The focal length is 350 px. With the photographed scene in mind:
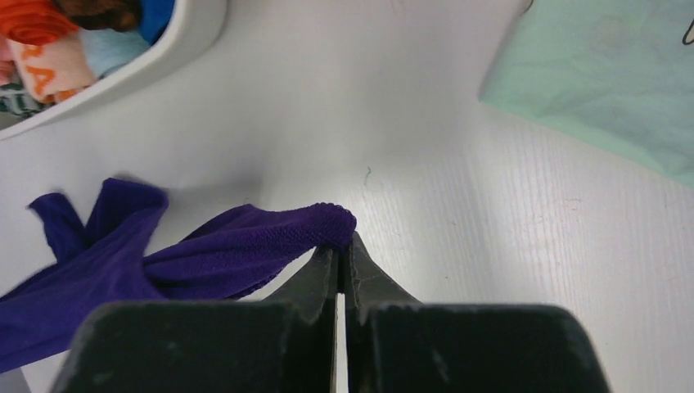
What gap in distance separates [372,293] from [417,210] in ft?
0.75

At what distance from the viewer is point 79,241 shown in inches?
18.30

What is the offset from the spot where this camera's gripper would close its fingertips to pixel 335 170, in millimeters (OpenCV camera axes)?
(-8, -41, 173)

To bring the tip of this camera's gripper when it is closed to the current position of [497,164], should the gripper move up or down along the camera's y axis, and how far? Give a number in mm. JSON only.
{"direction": "up", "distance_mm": 42}

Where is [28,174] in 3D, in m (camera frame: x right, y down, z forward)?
(-0.446, -0.032, 0.494)

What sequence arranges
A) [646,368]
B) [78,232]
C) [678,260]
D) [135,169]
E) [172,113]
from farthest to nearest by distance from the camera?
[78,232], [135,169], [172,113], [646,368], [678,260]

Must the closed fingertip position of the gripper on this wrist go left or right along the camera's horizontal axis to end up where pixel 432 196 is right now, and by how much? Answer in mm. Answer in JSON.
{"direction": "right", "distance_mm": 75}

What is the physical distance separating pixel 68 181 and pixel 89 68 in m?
0.22

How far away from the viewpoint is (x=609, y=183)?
249 millimetres

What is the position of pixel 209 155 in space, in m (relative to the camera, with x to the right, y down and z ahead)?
(-0.143, -0.044, 0.370)

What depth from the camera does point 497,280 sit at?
0.29 metres

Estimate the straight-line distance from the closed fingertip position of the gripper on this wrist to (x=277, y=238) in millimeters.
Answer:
27

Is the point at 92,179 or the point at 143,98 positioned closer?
the point at 143,98

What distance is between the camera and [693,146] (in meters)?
0.22

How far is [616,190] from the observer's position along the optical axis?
248mm

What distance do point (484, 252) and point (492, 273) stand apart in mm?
19

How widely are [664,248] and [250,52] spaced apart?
0.36m

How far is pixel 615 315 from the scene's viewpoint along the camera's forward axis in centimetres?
26.7

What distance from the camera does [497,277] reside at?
29.3 centimetres

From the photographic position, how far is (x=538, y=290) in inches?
11.15

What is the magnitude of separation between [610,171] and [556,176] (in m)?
0.03

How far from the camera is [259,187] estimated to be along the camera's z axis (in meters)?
0.36

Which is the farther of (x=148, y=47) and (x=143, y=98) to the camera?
(x=143, y=98)

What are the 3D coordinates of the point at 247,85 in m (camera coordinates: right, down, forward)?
(-0.093, -0.107, 0.335)

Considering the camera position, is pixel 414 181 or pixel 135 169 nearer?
pixel 414 181

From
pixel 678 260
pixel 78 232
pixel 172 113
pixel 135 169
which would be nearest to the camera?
pixel 678 260

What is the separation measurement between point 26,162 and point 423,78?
0.55 m
